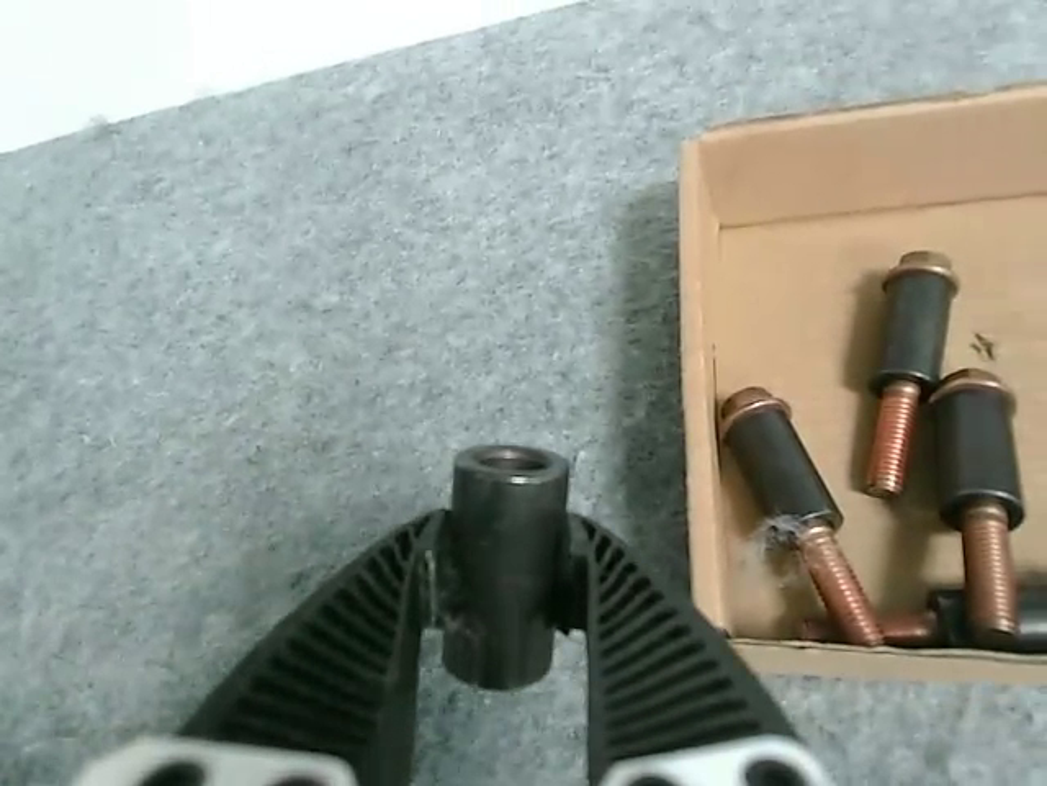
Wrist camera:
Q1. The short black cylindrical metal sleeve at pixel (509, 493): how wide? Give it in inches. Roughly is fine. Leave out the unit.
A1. 1

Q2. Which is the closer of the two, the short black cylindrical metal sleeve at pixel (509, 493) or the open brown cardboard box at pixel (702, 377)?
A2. short black cylindrical metal sleeve

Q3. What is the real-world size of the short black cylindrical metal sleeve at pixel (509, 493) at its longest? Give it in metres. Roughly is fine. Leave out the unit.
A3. 0.04

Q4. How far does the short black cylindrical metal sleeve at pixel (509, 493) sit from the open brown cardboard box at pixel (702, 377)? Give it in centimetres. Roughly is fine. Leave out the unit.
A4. 8

